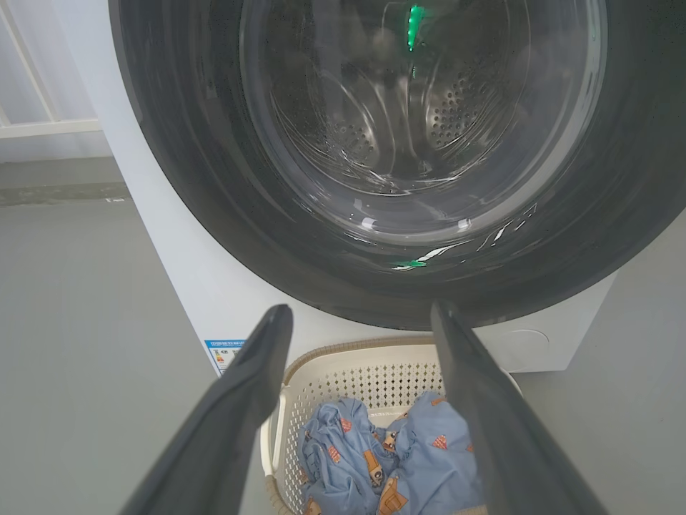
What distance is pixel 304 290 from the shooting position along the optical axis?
423mm

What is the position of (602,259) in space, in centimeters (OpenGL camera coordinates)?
(27.0, -0.2, -34.7)

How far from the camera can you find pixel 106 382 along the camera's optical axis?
649 mm

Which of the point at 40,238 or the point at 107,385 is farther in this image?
the point at 40,238

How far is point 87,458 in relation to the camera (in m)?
0.541

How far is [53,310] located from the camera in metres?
0.807

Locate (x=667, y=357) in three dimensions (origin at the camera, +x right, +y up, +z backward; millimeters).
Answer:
(583, -181, -583)

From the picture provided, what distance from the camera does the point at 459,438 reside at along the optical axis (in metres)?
0.430

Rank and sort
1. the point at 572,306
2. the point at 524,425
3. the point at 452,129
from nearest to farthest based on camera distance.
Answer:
the point at 524,425, the point at 452,129, the point at 572,306

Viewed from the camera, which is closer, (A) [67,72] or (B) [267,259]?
(B) [267,259]

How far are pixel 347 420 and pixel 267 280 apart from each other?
8.18 inches

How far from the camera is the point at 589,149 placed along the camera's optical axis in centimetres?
30.8

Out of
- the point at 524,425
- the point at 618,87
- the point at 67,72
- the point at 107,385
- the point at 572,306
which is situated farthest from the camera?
the point at 67,72

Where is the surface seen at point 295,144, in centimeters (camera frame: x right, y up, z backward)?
(-5.0, 11.8, -37.6)

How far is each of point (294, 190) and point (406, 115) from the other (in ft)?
0.477

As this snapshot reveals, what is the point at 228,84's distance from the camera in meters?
0.316

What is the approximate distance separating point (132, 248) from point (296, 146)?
0.792 meters

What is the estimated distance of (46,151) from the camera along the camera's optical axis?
1.212 metres

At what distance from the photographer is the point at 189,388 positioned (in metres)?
0.623

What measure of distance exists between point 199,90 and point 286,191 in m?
0.121

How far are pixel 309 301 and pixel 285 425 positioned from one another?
0.155 meters

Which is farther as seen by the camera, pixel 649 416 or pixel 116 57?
pixel 649 416

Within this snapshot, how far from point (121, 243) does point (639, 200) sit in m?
1.117
